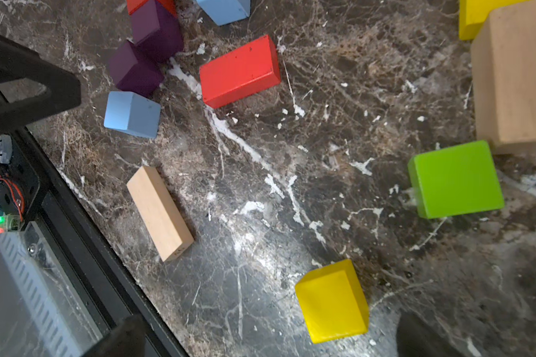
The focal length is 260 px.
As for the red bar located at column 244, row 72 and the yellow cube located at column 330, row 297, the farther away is the red bar.
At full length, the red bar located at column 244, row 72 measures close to 2.4 inches.
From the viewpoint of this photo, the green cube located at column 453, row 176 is 4.7 inches away.
